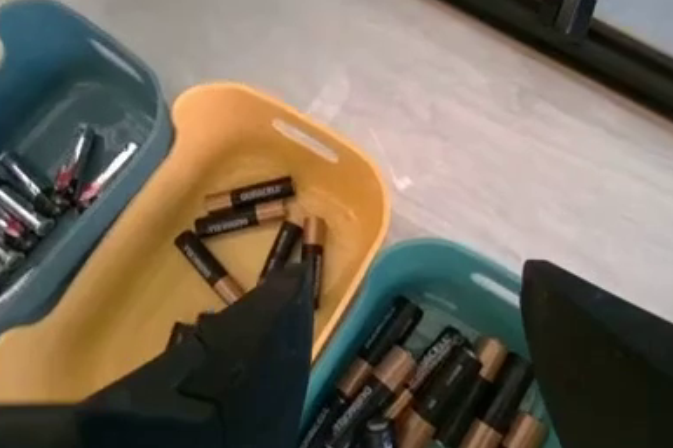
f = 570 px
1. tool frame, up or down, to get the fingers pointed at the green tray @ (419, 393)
For pointing at the green tray @ (419, 393), the required vertical shift in the end effector's frame is down.
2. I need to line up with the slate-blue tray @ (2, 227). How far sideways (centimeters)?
The left-right offset of the slate-blue tray @ (2, 227) with respect to the end effector is 19 cm left.
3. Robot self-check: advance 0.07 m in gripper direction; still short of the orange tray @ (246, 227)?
Yep
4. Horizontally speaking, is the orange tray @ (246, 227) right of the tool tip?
Nope
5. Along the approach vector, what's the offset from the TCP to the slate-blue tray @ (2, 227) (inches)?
Along the tool axis, the slate-blue tray @ (2, 227) sits beyond the tool tip by 6 in.
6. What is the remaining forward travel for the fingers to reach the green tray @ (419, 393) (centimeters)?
Only counting the approach direction, the green tray @ (419, 393) is forward of the fingertip plane by 10 cm.
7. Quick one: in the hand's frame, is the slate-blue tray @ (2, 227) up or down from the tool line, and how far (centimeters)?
The up/down offset of the slate-blue tray @ (2, 227) from the tool axis, in the gripper frame, is 5 cm down.
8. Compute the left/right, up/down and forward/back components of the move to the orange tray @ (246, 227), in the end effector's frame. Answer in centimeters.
The TCP reaches the orange tray @ (246, 227) after a tool-frame translation of 7 cm left, 5 cm down and 15 cm forward.
